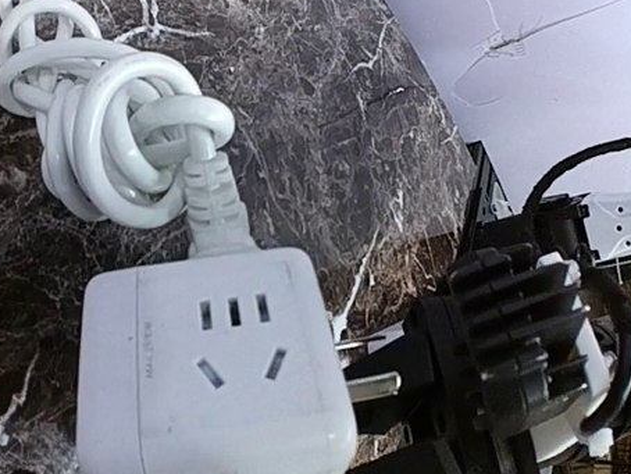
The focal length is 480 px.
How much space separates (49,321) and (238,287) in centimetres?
10.6

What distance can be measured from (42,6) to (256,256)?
14.5 cm

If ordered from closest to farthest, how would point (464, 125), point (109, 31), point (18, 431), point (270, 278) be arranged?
point (270, 278), point (18, 431), point (109, 31), point (464, 125)

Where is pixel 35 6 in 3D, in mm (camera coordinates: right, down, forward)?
(-111, -97, 156)

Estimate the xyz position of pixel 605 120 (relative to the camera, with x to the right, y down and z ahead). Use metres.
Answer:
(0.439, -0.175, 0.615)

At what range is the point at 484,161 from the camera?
689 millimetres

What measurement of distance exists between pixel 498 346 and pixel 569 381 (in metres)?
0.020

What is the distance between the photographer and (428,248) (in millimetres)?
450

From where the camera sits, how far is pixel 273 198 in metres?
0.291

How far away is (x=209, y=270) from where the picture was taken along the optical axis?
0.111 metres

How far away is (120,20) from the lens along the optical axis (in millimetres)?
227

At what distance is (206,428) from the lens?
0.086 meters

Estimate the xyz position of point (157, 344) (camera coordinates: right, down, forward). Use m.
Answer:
(-0.034, 0.023, 0.097)

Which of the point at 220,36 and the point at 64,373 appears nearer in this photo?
the point at 64,373

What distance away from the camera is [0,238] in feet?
0.513

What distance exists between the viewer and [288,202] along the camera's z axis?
0.300 m

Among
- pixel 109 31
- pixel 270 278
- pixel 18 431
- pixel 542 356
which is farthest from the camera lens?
pixel 109 31

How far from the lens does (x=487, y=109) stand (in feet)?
2.207

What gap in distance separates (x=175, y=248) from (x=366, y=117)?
0.249m

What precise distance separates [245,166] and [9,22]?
0.157m

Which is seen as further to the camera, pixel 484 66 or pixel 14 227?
pixel 484 66

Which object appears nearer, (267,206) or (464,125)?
(267,206)

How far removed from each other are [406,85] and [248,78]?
270 mm
